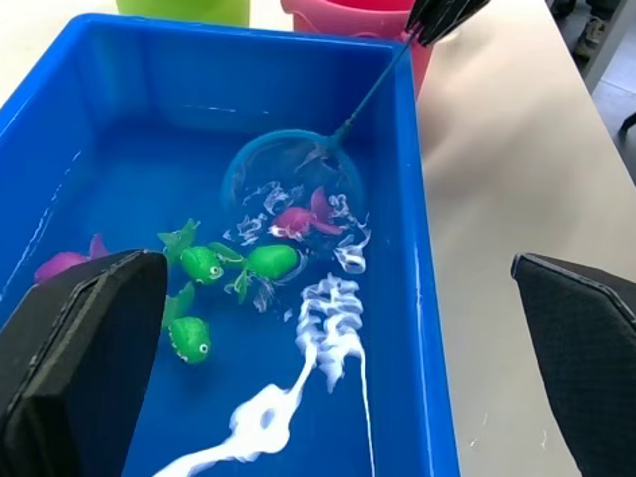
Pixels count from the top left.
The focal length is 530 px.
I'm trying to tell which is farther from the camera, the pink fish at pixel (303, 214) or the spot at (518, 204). The spot at (518, 204)
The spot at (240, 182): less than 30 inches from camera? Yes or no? Yes
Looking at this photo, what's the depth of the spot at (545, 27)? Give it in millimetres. 493 millimetres
